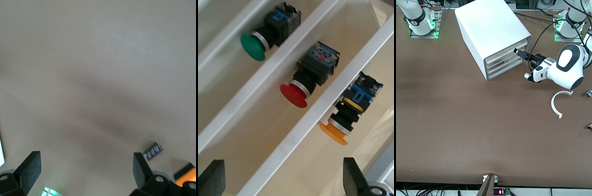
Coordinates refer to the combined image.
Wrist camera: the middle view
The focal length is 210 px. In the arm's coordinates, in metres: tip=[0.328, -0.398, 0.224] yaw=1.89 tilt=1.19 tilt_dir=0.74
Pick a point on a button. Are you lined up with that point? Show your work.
Button: pixel (340, 126)
Where the gripper would land, going straight down: (279, 159)
Error right in the picture ≈ 0.071 m
Error up in the picture ≈ -0.052 m (measured parallel to the ground, though from here the point appears above the landing spot)
Picture right, in the arm's axes = (cos(yaw), sin(yaw)) = (cos(1.89), sin(1.89)) = (-0.314, 0.949)
Picture up, in the arm's axes = (-sin(yaw), cos(yaw)) = (-0.949, -0.314)
Move = error right * picture right + error up * picture up = 0.071 * (-0.314, 0.949) + (-0.052) * (-0.949, -0.314) = (0.027, 0.084) m
Goal = tip + move = (0.328, -0.398) + (0.027, 0.084) = (0.355, -0.314) m
Length of the move = sqrt(0.027^2 + 0.084^2) = 0.088 m
Lined up (within 0.02 m)? 0.088 >= 0.02, so no
